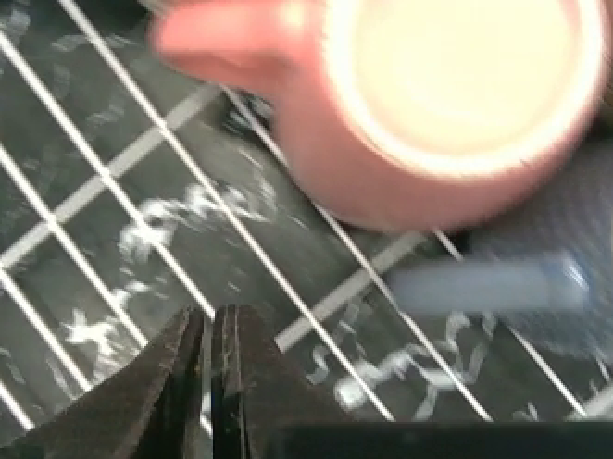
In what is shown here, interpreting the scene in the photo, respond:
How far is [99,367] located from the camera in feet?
0.978

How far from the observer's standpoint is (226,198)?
0.974 ft

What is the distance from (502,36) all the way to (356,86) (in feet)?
0.100

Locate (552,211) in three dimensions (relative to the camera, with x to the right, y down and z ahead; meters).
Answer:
(0.067, -0.005, 0.204)

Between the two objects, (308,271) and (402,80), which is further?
(308,271)

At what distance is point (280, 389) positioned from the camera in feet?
0.315

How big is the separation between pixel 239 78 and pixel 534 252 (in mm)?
93

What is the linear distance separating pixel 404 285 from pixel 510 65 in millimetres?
82

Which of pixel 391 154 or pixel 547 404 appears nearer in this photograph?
pixel 391 154

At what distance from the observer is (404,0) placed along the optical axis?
0.489 feet

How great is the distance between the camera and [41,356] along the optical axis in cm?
29.7

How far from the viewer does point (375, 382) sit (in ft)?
0.983

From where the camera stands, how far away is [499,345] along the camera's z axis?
11.80 inches

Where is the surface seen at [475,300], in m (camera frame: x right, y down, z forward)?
(0.044, 0.019, 0.196)

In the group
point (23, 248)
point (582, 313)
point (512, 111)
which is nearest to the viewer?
point (512, 111)

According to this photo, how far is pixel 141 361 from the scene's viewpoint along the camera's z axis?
106 mm

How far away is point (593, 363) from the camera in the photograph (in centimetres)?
30.0

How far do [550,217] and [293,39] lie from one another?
0.091m

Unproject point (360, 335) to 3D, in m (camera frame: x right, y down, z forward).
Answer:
(0.021, 0.043, 0.299)

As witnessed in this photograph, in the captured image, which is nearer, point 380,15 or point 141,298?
point 380,15

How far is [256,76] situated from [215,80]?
1.18 inches

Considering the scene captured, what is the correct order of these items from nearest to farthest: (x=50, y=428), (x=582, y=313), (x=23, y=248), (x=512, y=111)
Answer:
(x=50, y=428) → (x=512, y=111) → (x=582, y=313) → (x=23, y=248)

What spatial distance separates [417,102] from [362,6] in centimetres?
2.3
